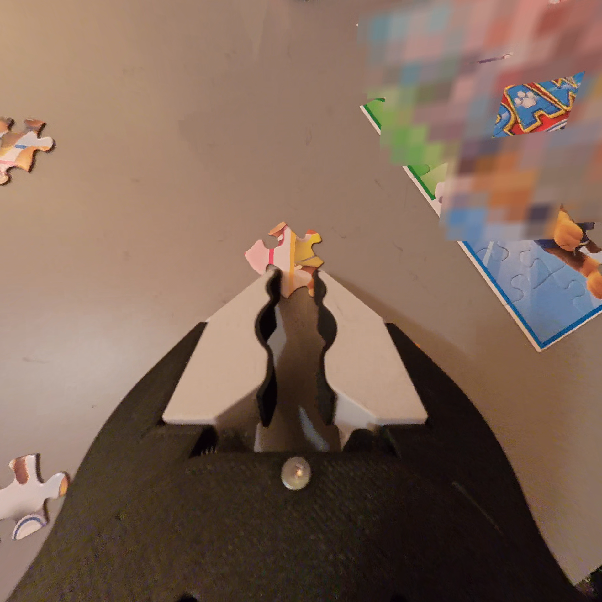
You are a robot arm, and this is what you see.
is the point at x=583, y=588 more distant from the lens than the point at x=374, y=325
yes
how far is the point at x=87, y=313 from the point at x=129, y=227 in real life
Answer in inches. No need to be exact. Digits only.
2
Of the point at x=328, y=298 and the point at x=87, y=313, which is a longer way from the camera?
point at x=87, y=313
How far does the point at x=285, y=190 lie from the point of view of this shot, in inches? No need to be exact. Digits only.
7
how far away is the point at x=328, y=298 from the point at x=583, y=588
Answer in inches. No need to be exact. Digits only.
8
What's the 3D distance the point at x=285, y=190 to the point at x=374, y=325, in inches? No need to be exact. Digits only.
4
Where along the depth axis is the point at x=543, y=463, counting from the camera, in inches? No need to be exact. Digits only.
5
